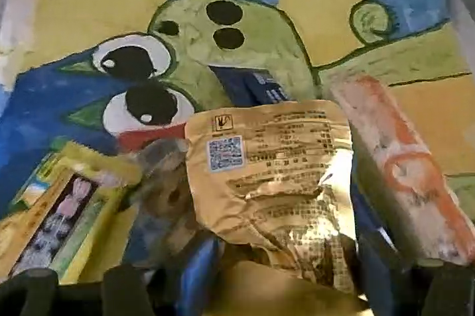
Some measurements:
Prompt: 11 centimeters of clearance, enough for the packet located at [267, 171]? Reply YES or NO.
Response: YES

